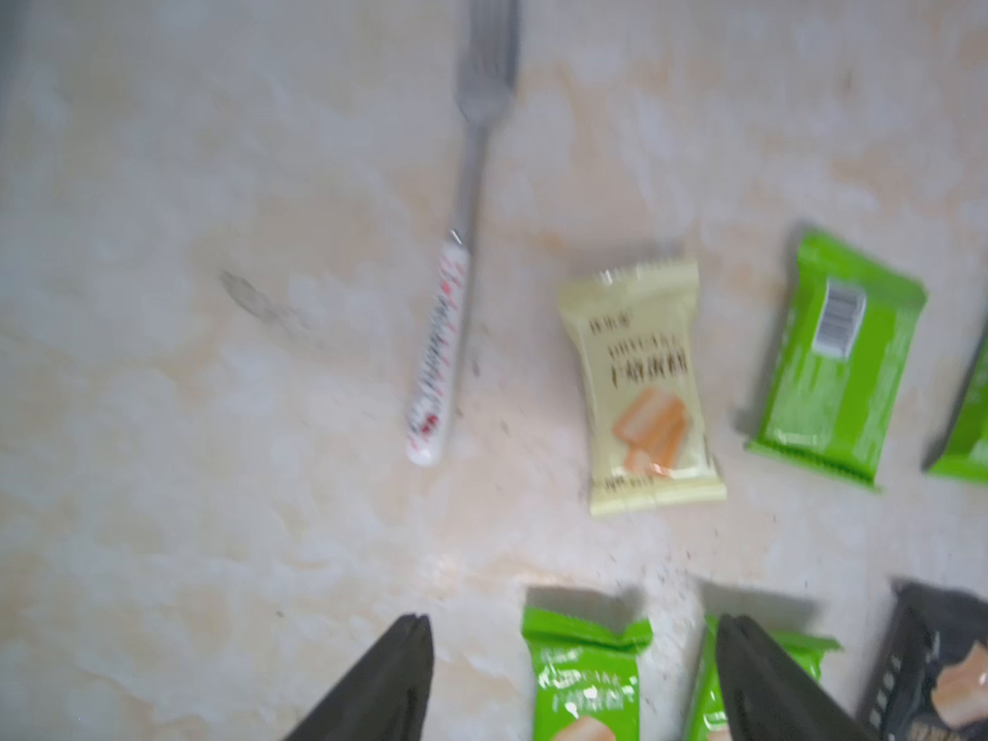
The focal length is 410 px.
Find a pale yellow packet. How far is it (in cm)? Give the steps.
Position in the image: (648, 385)
Endpoints: (625, 266), (656, 506)
Apparent span = √((656 − 625)² + (506 − 266)²) = 242 px
Real span ≈ 8.9 cm
Distance from the camera = focal length × real span ÷ apparent span = 410 × 8.9 ÷ 242 = 15.1 cm
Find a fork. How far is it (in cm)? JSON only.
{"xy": [462, 223], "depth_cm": 16.5}
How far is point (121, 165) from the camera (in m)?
0.167
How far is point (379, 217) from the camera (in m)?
0.166
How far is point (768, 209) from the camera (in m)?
0.164
